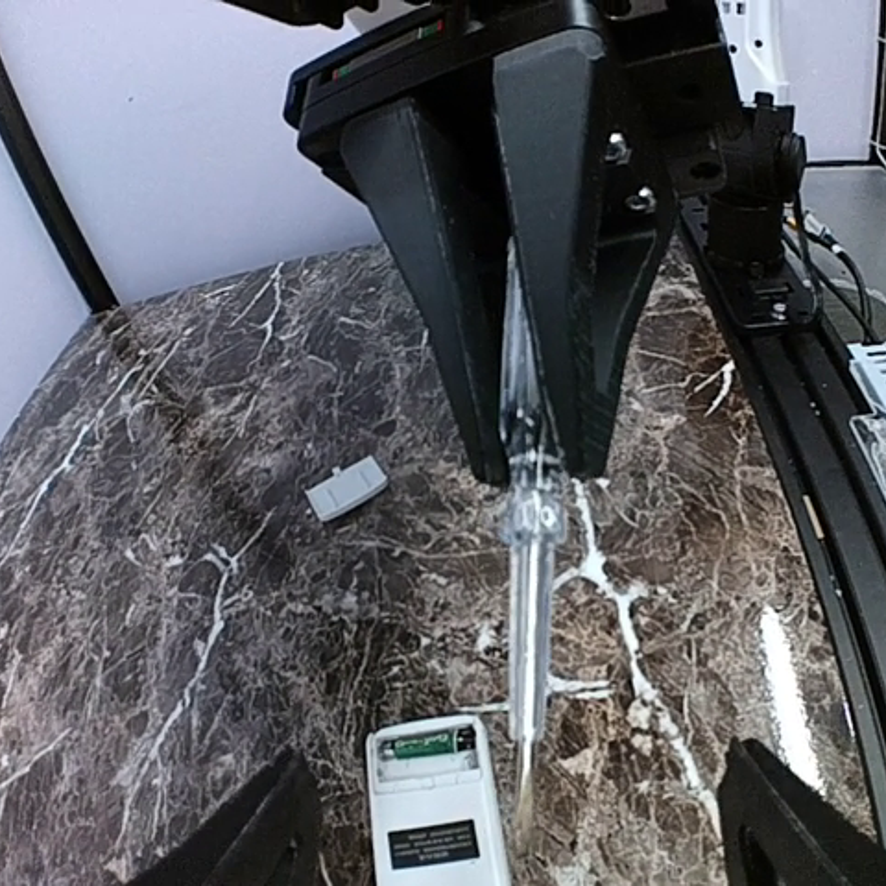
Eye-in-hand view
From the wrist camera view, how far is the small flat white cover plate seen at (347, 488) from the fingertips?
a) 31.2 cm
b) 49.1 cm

a) 31.2 cm

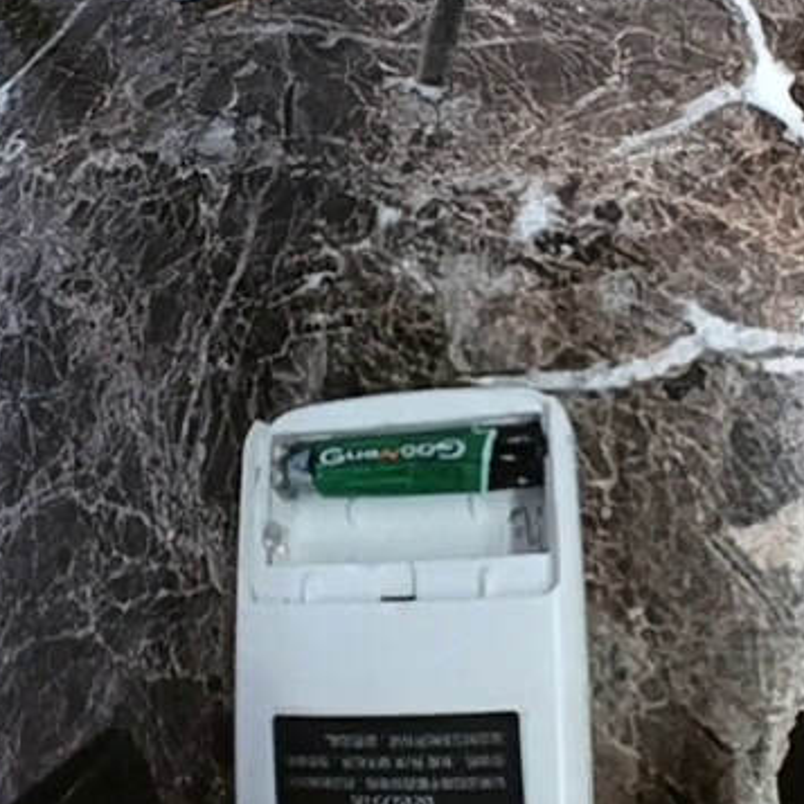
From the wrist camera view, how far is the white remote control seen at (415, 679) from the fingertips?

1.8 cm

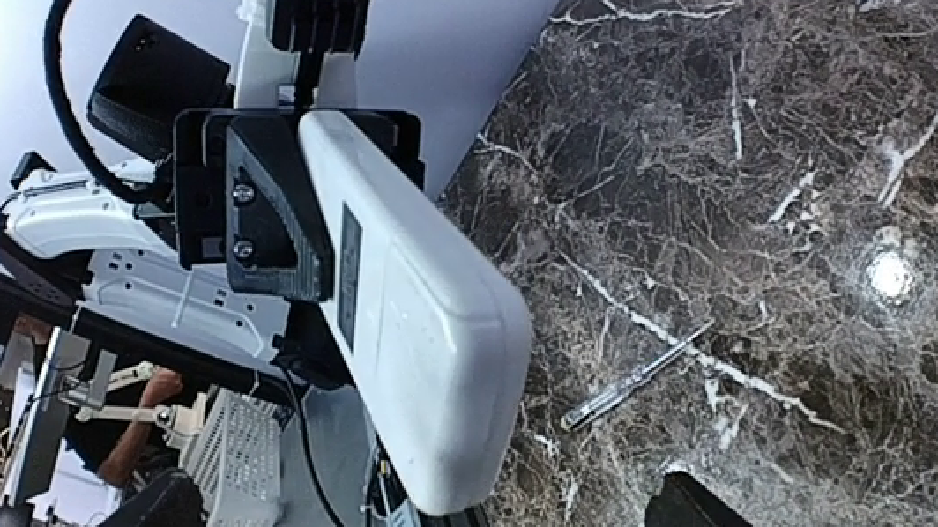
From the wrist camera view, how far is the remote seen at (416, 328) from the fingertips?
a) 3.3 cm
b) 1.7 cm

a) 3.3 cm

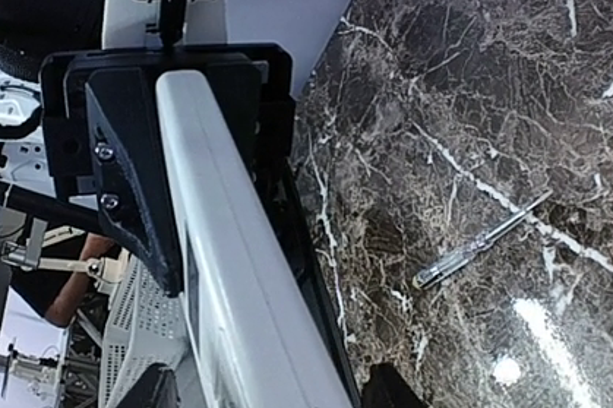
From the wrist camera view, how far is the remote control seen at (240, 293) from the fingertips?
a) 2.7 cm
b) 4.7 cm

a) 2.7 cm

